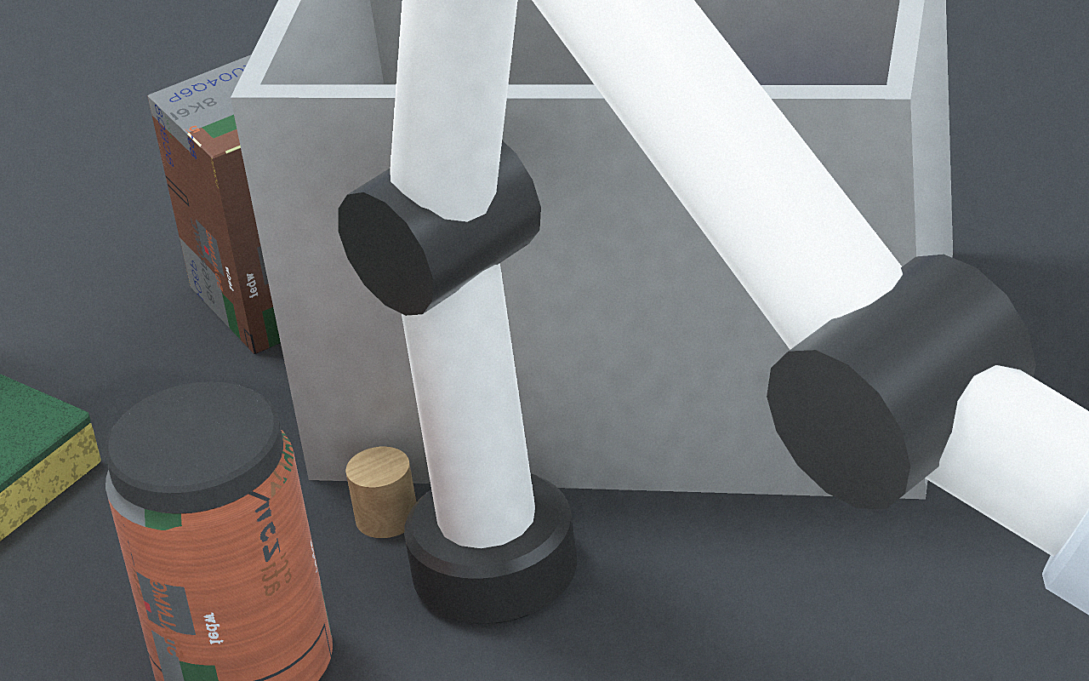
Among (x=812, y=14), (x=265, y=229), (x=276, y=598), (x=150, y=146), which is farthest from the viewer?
(x=150, y=146)

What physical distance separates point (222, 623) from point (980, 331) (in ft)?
1.447

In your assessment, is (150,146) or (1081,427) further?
(150,146)

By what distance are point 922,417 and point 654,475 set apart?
18.81 inches

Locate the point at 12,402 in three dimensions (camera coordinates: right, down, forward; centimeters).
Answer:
(-26.5, 3.1, 140.7)

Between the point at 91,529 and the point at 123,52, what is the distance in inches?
18.11

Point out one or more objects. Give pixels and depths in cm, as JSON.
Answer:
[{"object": "jar", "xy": [217, 537], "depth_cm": 118.2}]

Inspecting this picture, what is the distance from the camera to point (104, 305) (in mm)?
1523

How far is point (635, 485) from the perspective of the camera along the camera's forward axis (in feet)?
4.420

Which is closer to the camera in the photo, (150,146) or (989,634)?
(989,634)

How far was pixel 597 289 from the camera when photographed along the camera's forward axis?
1281 millimetres

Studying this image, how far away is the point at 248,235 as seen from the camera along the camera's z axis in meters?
1.432

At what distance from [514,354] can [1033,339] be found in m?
0.276

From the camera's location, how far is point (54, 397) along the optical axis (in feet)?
4.613

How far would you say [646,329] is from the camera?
1289 millimetres

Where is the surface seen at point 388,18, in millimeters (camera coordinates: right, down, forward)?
(-79, -164, 1438)

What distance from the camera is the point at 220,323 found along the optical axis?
149.8cm

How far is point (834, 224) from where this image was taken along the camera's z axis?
2.992ft
